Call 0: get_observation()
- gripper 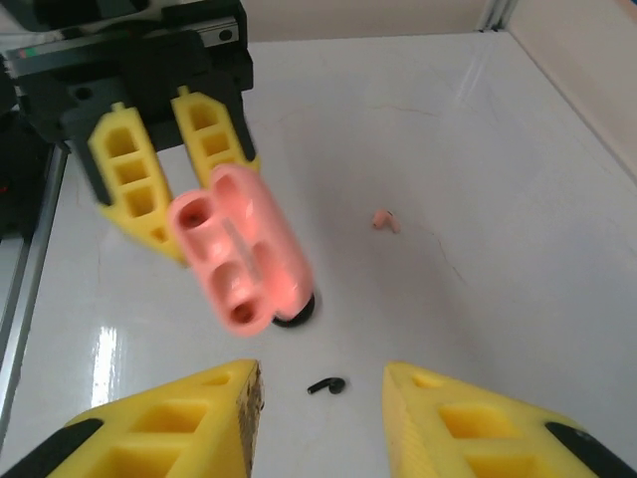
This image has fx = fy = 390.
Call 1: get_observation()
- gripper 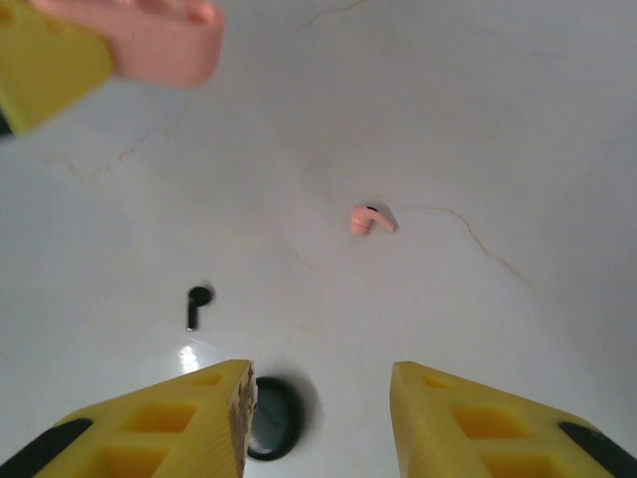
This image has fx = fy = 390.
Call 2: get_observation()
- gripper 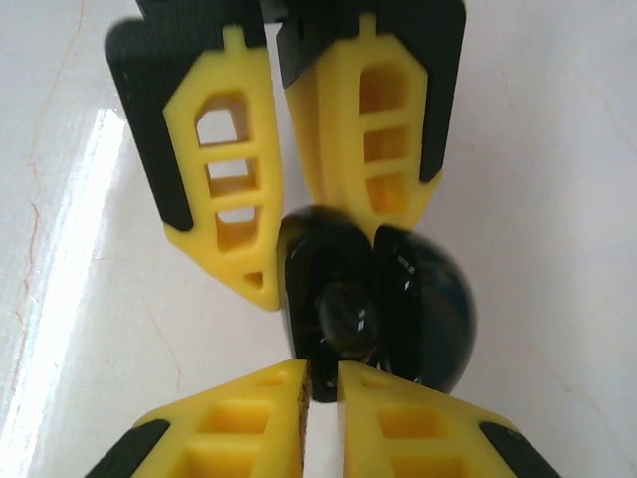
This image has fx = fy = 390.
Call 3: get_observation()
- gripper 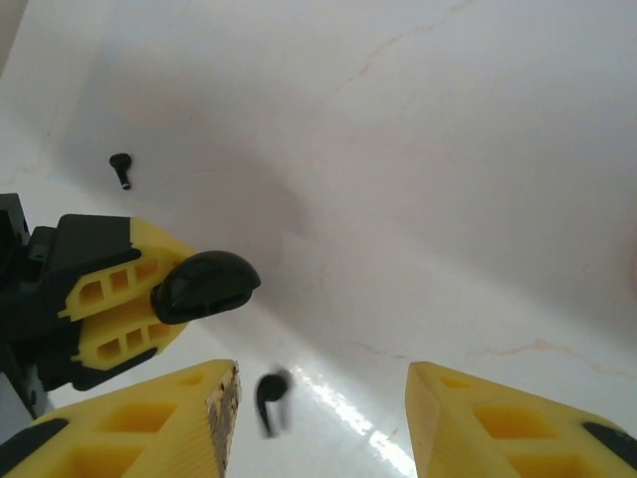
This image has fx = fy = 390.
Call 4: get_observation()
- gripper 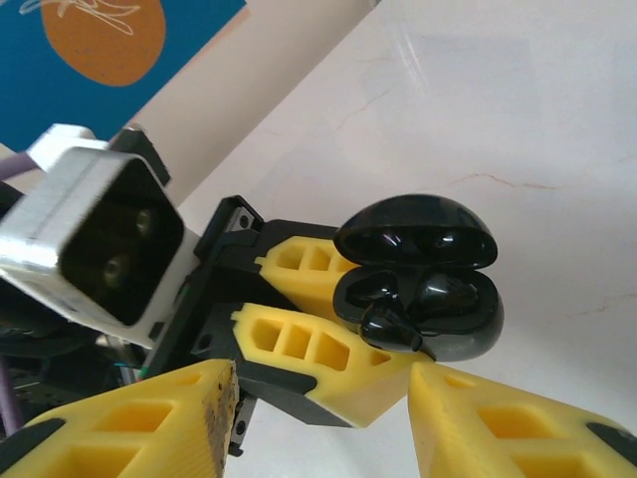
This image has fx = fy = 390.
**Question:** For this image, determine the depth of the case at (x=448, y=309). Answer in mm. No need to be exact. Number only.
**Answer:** 104

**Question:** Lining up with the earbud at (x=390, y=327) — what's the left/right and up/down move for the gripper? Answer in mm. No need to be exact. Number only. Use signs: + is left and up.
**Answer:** (-19, +3)

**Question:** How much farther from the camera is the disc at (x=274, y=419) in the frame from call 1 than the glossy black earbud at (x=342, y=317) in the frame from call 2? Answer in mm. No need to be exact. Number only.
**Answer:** 158

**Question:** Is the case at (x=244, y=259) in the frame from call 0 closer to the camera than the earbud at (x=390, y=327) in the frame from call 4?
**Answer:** nope

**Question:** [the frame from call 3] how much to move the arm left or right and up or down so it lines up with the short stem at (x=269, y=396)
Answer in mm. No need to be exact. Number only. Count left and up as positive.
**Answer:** (+29, -105)

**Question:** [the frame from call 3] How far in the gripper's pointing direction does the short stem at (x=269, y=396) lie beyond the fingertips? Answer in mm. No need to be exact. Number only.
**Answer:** 87

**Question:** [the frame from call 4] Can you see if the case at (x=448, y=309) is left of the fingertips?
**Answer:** nope

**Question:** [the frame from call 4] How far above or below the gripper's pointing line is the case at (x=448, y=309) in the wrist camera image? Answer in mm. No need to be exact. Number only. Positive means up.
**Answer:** +9

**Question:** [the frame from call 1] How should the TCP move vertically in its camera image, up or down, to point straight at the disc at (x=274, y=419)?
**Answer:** down

